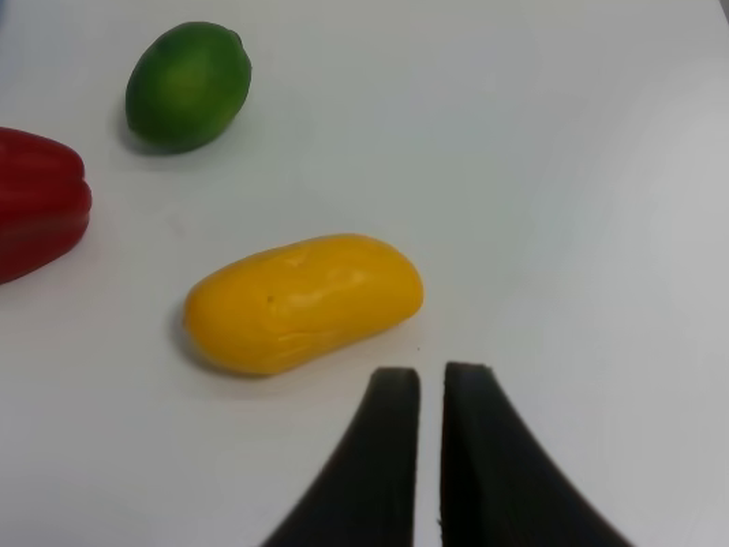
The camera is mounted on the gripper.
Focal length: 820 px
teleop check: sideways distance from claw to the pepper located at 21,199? Left: 7.3 in
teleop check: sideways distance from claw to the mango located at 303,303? Left: 2.0 in
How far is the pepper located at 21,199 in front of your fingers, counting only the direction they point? 10.5 in
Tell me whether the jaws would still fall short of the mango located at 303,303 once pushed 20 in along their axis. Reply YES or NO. NO
